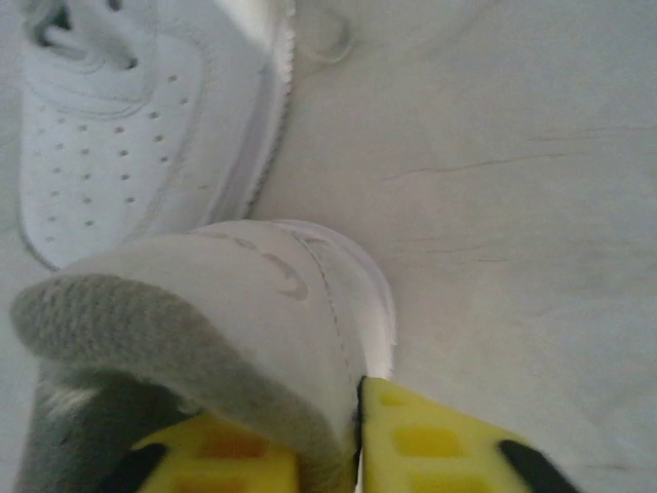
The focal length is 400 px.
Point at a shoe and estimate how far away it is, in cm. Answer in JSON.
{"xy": [156, 98], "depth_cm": 11.7}
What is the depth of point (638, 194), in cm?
13.8
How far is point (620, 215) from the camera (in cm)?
13.9
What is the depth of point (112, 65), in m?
0.111
